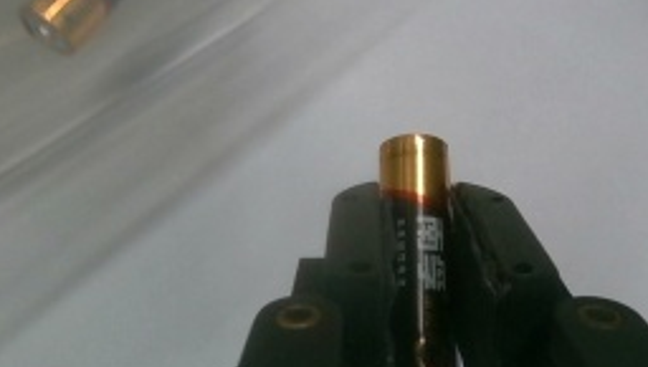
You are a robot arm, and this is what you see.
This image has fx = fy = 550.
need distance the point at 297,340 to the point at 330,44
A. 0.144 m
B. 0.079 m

A.

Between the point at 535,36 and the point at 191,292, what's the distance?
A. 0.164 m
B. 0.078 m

A.

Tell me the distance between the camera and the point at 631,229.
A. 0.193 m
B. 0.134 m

A.

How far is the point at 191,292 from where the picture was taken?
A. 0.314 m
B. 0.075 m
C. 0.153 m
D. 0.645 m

C.

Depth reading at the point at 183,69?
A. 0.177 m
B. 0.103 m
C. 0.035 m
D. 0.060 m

A.

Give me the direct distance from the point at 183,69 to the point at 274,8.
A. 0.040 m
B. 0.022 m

A.

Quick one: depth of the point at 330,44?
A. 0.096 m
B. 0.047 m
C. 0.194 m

C.

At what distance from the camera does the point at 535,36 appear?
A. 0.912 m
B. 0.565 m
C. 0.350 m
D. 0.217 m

D.

